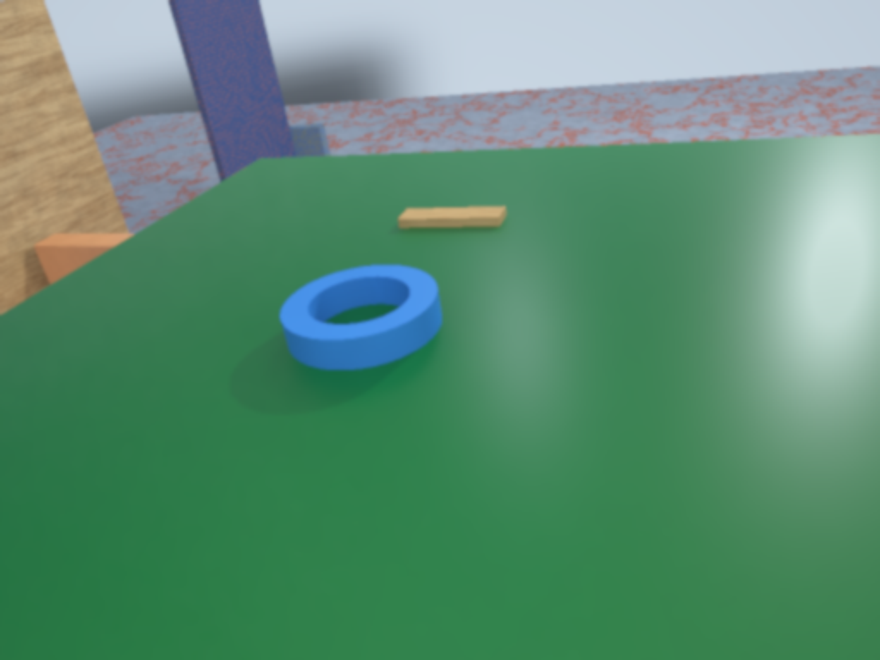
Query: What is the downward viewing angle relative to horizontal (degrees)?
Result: about 29 deg
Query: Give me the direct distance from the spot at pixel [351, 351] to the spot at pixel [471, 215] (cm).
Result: about 25.6 centimetres
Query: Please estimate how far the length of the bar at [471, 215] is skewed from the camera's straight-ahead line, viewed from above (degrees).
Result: about 68 deg
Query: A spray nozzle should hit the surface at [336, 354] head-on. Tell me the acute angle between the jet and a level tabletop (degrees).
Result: about 0 deg
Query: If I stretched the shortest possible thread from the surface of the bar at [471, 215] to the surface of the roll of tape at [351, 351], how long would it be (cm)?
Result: about 13.7 centimetres
